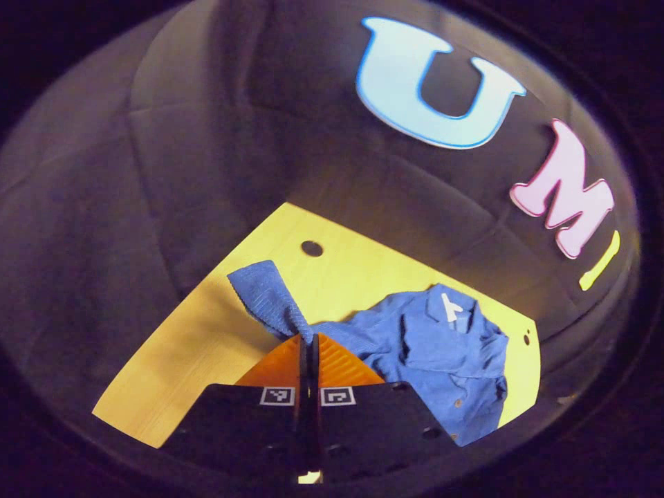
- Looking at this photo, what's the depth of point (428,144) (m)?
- About 0.345m
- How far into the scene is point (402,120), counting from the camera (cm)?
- About 31.9cm
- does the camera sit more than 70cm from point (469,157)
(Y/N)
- N
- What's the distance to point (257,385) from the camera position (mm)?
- About 77mm
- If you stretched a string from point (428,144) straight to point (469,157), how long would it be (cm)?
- About 8.8cm
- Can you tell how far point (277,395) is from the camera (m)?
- About 0.065m
